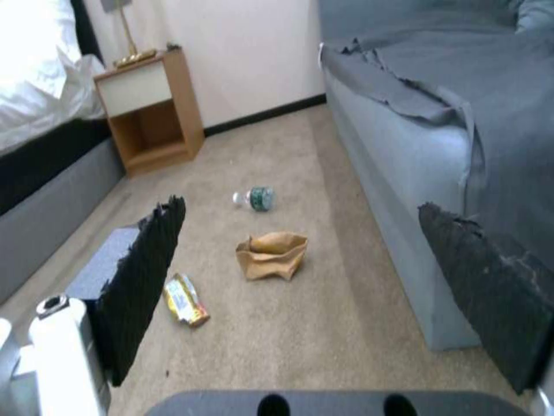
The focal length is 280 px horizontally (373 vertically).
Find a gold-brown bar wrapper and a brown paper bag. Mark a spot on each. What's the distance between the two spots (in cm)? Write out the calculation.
Gold-brown bar wrapper: pixel (179, 292), depth ≈ 73.5 cm
Brown paper bag: pixel (276, 253), depth ≈ 74.1 cm
Difference across the image ≈ 26.3 cm
Depth difference = 74.1 − 73.5 = 0.6 cm
Total distance = √(difference across the image² + depth difference²) = √(26.3² + 0.6²) = 26.3 cm
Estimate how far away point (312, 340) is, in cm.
58.0
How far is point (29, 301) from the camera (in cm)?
93.0
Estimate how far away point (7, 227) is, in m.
0.998
